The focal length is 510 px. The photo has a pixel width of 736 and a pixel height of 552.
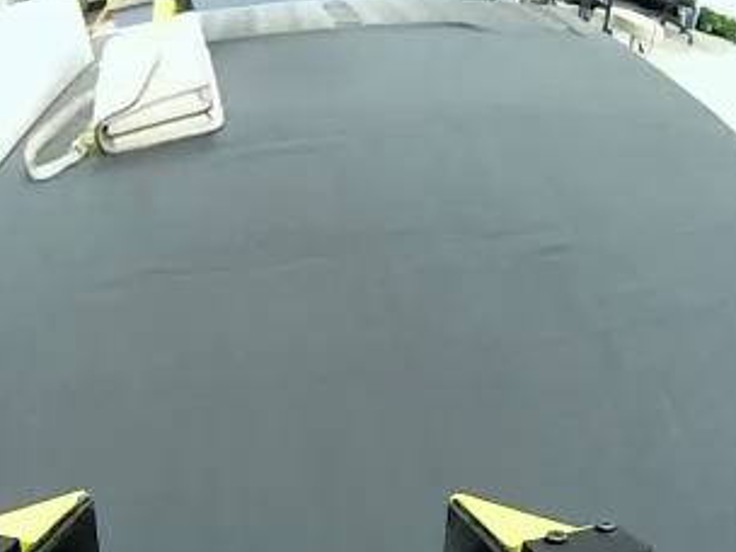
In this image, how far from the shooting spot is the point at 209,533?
0.749 ft

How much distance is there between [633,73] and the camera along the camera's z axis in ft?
2.451

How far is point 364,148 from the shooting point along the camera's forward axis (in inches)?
19.62

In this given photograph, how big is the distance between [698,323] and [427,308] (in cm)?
22.8

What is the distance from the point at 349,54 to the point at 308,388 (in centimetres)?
56.5

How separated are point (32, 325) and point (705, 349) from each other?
1.679ft

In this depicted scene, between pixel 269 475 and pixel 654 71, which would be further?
pixel 654 71

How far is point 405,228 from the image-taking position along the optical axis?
40.7cm

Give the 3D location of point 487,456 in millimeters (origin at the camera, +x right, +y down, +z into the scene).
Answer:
(70, 98, 269)

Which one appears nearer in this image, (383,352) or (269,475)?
(269,475)

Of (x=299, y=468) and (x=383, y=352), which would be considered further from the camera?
(x=383, y=352)

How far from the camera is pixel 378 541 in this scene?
0.233m

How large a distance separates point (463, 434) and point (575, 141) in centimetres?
39.7

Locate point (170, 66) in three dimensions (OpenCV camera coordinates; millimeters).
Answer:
(-204, -235, 499)

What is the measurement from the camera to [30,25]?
541 mm

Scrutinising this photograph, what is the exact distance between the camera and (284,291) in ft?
1.163

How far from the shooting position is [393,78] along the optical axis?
0.637m

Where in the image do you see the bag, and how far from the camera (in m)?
(153, 85), 0.484 m
